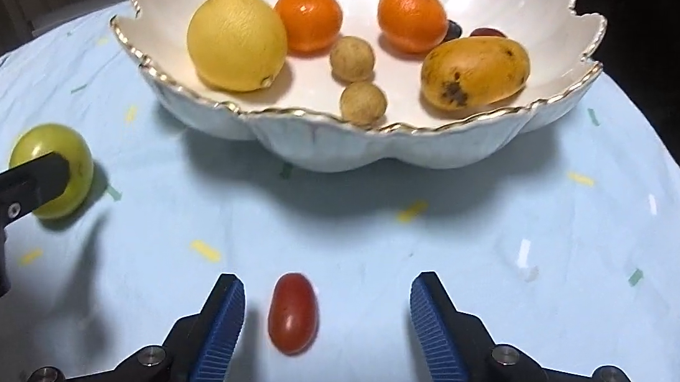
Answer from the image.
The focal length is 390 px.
If the picture were mirrored vertically, on which side of the mango at column 468, row 73 would the small red oblong fruit at column 295, row 303 show up, left or right?

left

If a bug swapped left and right in a detector, which object would it wrongly call the right one, the mango at column 468, row 73 or the small red oblong fruit at column 295, row 303?

the small red oblong fruit

